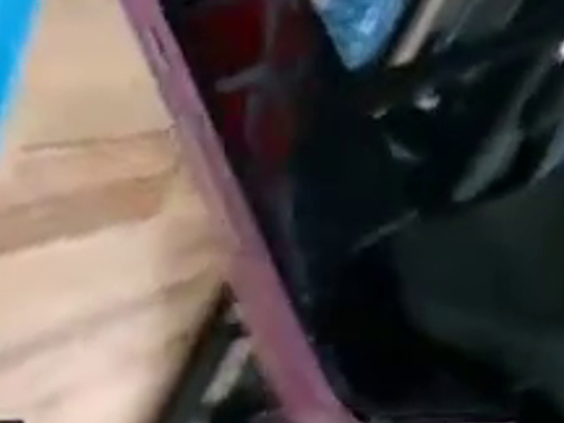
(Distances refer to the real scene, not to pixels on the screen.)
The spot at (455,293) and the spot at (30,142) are 27.5 centimeters apart.
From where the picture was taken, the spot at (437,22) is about 70.5 centimeters away.
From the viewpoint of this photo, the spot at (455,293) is 15.6 centimeters away.
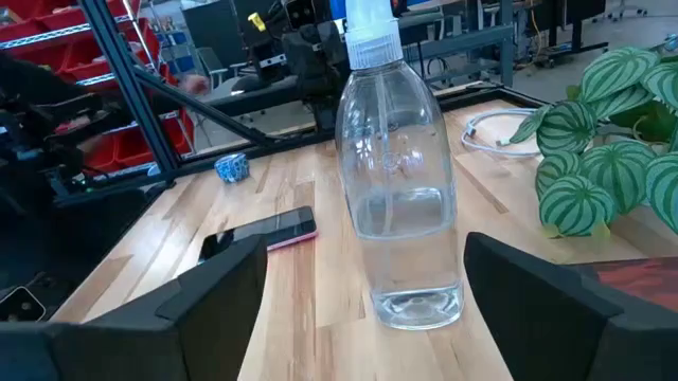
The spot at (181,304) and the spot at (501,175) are 46.0 centimeters apart.
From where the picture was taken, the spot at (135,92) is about 67.2 centimeters away.
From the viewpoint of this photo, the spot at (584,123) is 33.0 centimeters away.
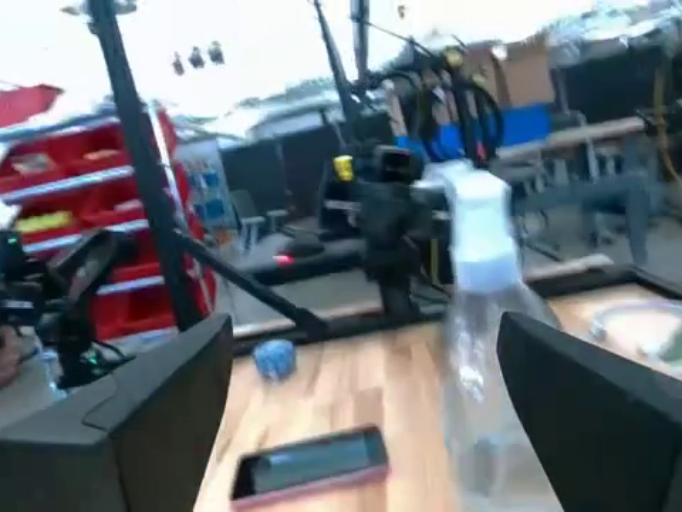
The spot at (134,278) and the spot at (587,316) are 297.2 centimeters apart.
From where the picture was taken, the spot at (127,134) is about 72.9 centimeters away.
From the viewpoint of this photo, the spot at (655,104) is 391.1 centimeters away.
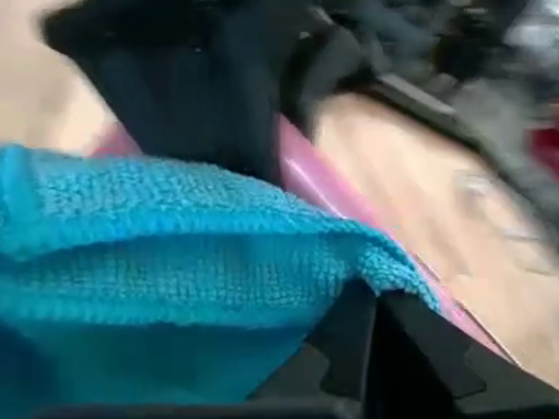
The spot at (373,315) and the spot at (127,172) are 5.9 centimeters apart.
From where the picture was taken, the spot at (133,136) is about 10.7 centimeters away.
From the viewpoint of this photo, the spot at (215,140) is 10.6 centimeters away.
